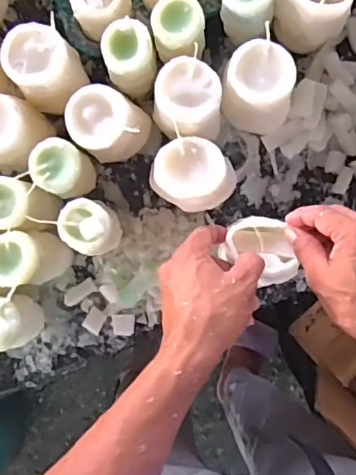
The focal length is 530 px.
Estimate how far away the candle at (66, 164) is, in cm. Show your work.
Endpoints: (27, 170), (95, 170)
True span ≈ 7.0 cm
Span in the image = 95 - 27 = 68 px
Depth = focal length × true span / span in the image = 530 × 7.0 / 68 = 54.6 cm
